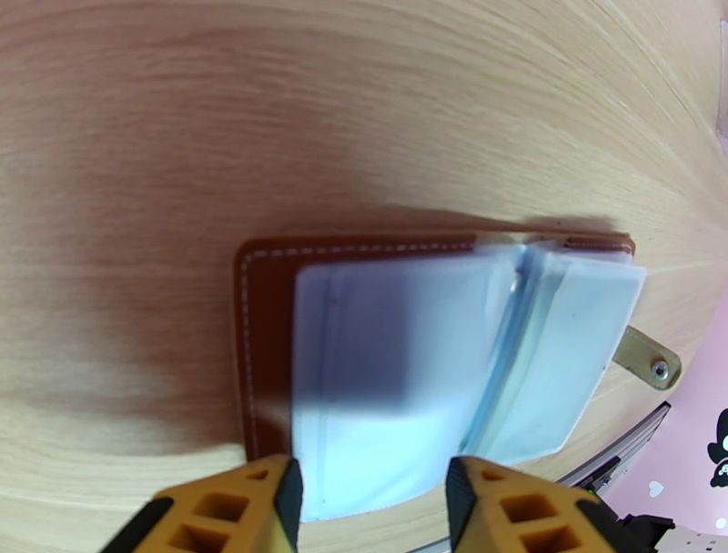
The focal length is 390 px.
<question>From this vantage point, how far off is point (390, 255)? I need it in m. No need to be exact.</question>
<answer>About 0.08 metres from the camera.</answer>
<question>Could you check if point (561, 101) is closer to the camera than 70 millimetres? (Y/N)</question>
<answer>N</answer>
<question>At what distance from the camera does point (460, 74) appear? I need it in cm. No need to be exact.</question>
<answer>8 centimetres or so.</answer>
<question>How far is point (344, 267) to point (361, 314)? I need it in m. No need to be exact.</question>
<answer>That's roughly 0.01 metres.</answer>
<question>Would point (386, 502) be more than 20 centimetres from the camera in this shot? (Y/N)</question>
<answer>N</answer>
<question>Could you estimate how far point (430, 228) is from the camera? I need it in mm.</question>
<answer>Point (430, 228) sits about 91 millimetres away.</answer>
